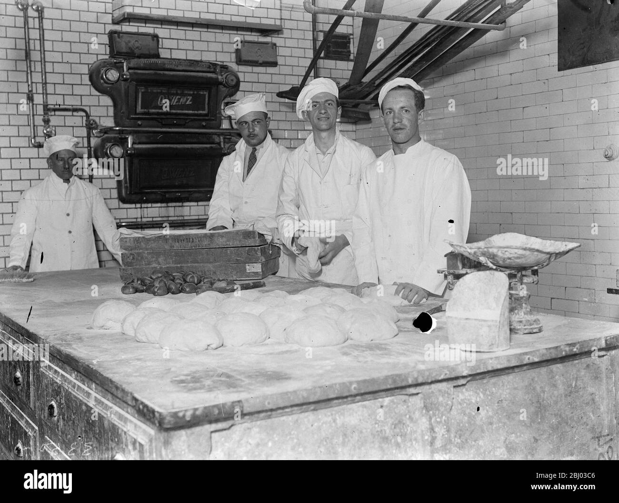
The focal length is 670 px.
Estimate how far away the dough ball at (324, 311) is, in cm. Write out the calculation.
Endpoints: (305, 308), (342, 314)
Actual span ≈ 13.5 cm
Span in the image = √((342 − 305)² + (314 − 308)²) = 37 px
Depth = focal length × actual span ÷ span in the image = 670 × 13.5 ÷ 37 = 244.5 cm
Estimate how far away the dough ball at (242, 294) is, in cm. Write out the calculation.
Endpoints: (228, 297), (261, 294)
Actual span ≈ 15.3 cm
Span in the image = √((261 − 228)² + (297 − 294)²) = 33 px
Depth = focal length × actual span ÷ span in the image = 670 × 15.3 ÷ 33 = 310.6 cm
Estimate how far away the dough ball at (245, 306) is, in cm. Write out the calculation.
Endpoints: (219, 305), (267, 307)
Actual span ≈ 18.3 cm
Span in the image = √((267 − 219)² + (307 − 305)²) = 48 px
Depth = focal length × actual span ÷ span in the image = 670 × 18.3 ÷ 48 = 255.4 cm
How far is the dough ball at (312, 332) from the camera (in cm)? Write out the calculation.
Endpoints: (284, 335), (347, 335)
Actual span ≈ 20.5 cm
Span in the image = 347 − 284 = 63 px
Depth = focal length × actual span ÷ span in the image = 670 × 20.5 ÷ 63 = 218.0 cm
